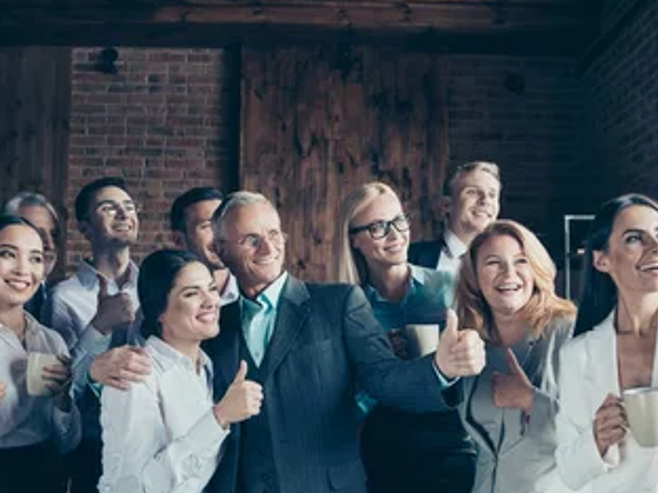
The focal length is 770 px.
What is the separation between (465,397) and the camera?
78.9 inches

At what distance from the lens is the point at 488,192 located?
2.90m

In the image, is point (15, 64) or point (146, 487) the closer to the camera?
point (146, 487)

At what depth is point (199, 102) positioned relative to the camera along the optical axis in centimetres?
539

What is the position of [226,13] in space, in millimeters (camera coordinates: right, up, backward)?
(-651, 1488, -5032)

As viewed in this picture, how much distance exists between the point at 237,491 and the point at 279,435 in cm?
19

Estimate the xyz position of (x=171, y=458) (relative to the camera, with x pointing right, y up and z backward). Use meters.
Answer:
(-0.35, -0.47, -1.68)

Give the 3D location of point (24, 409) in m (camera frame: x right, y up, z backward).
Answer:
(-0.82, -0.44, -2.08)

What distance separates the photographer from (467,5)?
500 cm

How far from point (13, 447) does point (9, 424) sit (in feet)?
0.23

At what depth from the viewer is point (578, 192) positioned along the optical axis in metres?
5.19

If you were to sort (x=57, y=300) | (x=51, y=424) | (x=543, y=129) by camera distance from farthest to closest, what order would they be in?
(x=543, y=129) → (x=57, y=300) → (x=51, y=424)

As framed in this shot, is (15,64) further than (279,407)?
Yes

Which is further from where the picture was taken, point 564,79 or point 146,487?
point 564,79

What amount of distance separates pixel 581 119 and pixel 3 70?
3.97 meters

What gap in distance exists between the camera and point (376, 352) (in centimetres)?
189

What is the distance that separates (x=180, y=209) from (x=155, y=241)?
235 centimetres

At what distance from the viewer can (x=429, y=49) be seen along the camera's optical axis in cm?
531

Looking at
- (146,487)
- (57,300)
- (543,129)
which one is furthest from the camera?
(543,129)

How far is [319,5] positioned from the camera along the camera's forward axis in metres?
5.02

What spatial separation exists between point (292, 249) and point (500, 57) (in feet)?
6.42

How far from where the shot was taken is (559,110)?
17.3ft

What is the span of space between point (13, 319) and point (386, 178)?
338 cm
